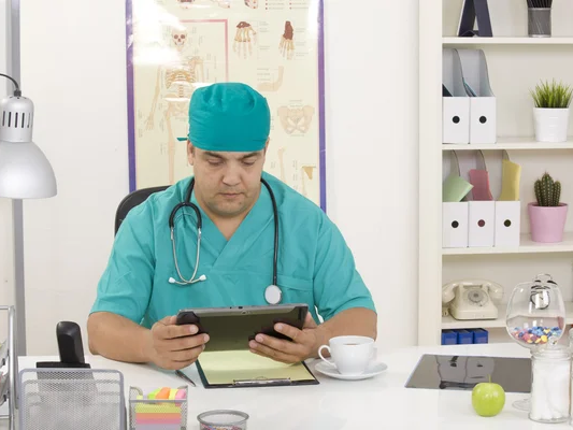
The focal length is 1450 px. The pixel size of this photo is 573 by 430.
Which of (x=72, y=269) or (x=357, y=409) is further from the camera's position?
(x=72, y=269)

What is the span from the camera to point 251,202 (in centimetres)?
360

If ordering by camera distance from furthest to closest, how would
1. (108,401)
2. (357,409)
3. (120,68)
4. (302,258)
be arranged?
(120,68), (302,258), (357,409), (108,401)

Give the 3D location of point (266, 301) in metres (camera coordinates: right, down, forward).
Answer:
(-0.05, 0.21, 3.60)

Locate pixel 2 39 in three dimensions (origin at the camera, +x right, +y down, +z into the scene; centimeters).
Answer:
(-99, -61, 509)

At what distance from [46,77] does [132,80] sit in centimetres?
30

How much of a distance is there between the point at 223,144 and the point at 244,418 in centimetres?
105

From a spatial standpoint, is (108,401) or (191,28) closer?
(108,401)

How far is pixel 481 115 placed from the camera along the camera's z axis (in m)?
5.07

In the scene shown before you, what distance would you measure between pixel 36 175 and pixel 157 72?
2429 mm

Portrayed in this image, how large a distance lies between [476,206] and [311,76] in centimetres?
77

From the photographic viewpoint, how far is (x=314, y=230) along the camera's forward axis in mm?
3678

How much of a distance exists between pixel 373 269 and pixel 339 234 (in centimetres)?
172

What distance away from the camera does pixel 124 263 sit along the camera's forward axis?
3.50 metres

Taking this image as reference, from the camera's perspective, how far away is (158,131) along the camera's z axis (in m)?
5.24

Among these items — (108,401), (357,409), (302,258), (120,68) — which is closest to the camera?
(108,401)

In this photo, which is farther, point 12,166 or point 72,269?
point 72,269

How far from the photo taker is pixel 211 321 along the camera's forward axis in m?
2.96

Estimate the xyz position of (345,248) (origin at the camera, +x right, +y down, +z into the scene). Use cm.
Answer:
(15, 9, 374)

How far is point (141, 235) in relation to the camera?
355 cm

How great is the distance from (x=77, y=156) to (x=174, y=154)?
35 centimetres

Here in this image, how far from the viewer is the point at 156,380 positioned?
3.10 m

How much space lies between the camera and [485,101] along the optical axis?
16.6ft
